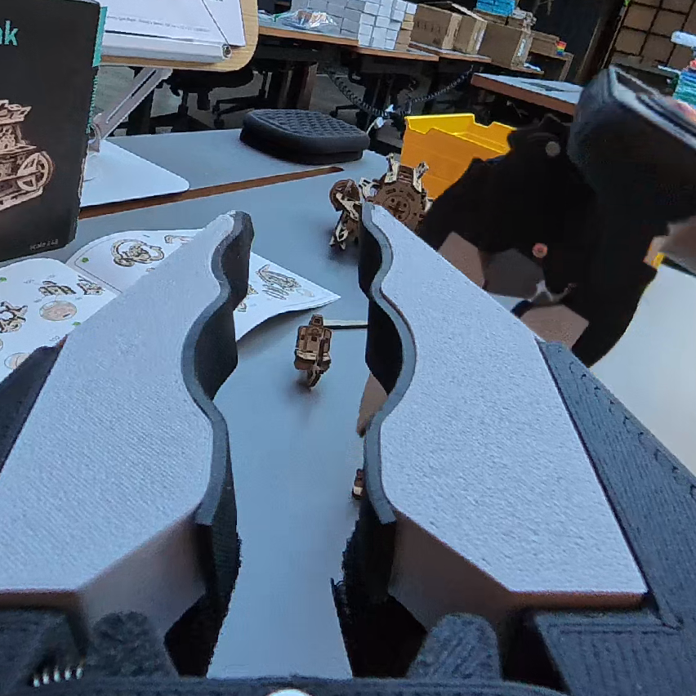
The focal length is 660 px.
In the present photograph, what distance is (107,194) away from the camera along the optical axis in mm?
551

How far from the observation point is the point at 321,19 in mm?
3065

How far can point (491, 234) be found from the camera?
282 mm

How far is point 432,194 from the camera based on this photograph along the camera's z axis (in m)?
0.734

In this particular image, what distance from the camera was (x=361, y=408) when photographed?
1.214ft

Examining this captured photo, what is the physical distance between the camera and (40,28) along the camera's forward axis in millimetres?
347

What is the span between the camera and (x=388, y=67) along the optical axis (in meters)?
3.734

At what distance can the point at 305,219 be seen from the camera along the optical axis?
2.107ft
